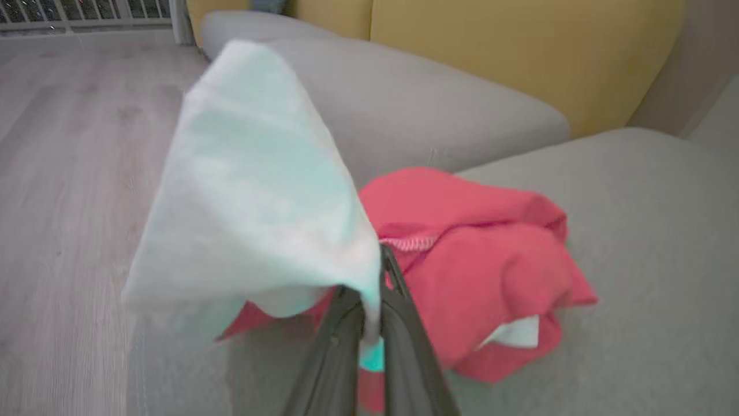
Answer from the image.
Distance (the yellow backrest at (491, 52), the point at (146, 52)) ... 3.081 m
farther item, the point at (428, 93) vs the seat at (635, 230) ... The point at (428, 93)
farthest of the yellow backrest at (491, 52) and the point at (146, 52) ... The point at (146, 52)
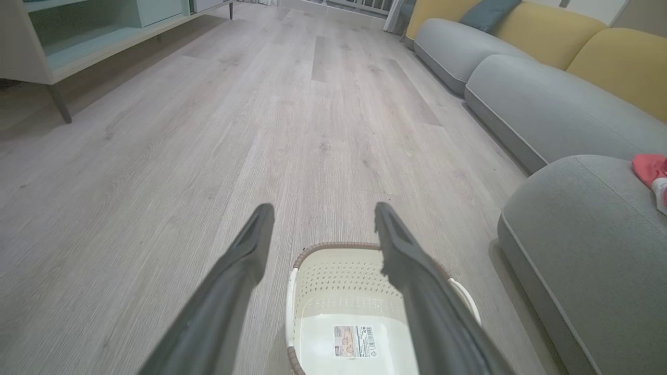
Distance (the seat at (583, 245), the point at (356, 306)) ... 0.475 m
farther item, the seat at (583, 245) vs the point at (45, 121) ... The point at (45, 121)
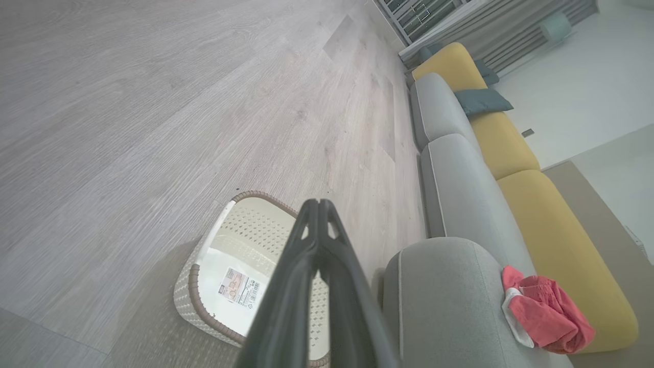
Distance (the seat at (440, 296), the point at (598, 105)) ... 3.055 m
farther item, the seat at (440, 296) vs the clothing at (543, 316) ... The seat
